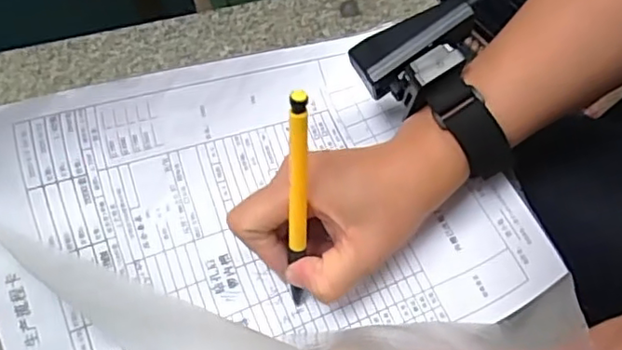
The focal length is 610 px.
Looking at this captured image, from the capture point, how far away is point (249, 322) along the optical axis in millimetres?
347

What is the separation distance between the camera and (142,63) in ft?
1.384

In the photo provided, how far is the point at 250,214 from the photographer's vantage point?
1.021 ft

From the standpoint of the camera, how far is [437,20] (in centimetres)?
33.8

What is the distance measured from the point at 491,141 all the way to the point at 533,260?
71 mm

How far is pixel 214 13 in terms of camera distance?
17.35 inches

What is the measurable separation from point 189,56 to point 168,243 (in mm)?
148

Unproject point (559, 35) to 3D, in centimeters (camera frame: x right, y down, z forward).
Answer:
(13.2, -7.4, 32.5)

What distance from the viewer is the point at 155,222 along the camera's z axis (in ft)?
1.117

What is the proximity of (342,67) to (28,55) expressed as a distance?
0.718ft

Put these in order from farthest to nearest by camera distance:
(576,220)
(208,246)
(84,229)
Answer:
(576,220) > (208,246) > (84,229)

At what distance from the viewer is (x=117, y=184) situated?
331 mm

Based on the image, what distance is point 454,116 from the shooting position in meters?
0.331

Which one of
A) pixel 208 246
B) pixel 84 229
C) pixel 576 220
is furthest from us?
pixel 576 220

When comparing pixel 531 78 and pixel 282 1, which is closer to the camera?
pixel 531 78

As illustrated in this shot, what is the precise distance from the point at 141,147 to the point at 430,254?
178mm

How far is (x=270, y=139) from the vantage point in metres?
0.384

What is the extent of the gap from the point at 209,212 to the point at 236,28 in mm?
150

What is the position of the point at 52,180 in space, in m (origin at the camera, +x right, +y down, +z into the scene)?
(-0.131, 0.003, 0.310)

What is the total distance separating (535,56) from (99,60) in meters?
0.285

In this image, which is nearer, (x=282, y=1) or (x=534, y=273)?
(x=534, y=273)

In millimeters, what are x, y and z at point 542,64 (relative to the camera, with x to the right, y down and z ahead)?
(124, -59, 326)
